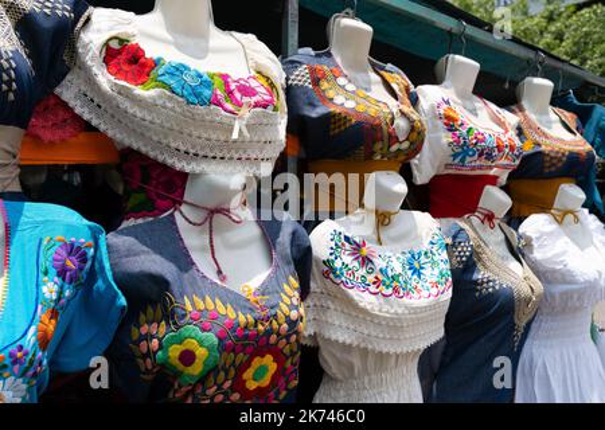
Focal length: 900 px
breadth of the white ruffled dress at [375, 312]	1.5 feet.
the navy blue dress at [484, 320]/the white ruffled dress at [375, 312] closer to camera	The white ruffled dress.
